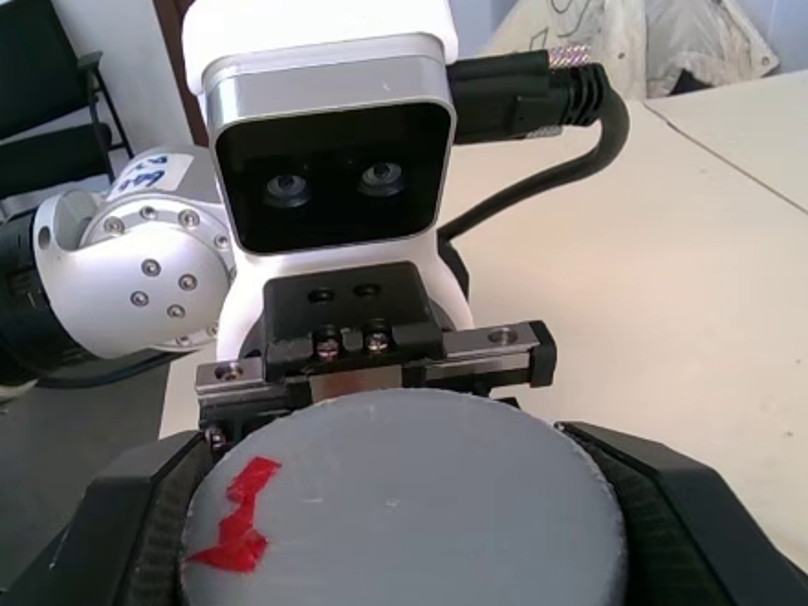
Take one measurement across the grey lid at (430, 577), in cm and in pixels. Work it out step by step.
True span ≈ 4.5 cm
Edge pixels: (184, 577), (623, 577)
Span in the image = 623 − 184 = 439 px
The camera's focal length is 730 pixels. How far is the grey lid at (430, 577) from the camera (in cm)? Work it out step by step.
Depth = focal length × true span / span in the image = 730 × 4.5 / 439 = 7.5 cm
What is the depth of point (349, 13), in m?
0.122
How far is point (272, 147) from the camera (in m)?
0.127
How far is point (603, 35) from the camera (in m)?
1.131
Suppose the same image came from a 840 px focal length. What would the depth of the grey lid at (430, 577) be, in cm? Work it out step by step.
Depth = focal length × true span / span in the image = 840 × 4.5 / 439 = 8.6 cm
